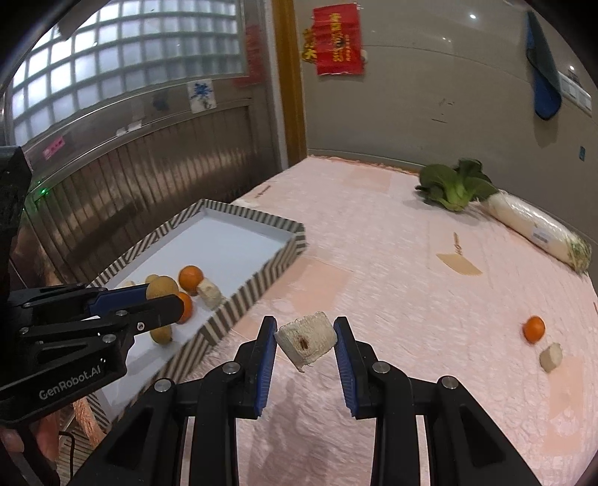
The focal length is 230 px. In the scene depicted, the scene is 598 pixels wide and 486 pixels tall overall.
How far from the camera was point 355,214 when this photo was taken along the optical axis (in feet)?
1.244

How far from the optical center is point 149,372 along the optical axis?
0.602ft

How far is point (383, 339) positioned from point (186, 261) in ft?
0.933

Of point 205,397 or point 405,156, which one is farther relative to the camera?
point 405,156

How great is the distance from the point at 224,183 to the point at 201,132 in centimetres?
16.6

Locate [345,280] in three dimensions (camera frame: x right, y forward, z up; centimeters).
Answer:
(5.4, 26.8, -1.8)

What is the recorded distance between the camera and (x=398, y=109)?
1.797 ft

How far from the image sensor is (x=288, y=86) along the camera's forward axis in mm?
602

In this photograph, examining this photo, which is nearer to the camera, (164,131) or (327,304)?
(327,304)

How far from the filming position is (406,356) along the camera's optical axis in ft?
0.619

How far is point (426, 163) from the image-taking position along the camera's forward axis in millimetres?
614

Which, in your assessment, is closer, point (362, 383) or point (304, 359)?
point (362, 383)

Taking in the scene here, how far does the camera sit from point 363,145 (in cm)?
69.1

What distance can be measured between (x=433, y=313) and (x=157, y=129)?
1.892 feet

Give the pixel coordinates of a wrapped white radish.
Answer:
[534, 232]

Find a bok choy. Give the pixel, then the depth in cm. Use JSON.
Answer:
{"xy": [454, 185], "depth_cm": 35.1}

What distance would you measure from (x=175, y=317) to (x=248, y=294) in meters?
0.103

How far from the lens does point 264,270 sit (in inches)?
9.65

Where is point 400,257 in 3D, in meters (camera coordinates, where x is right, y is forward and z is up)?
(0.135, 0.291, 0.010)
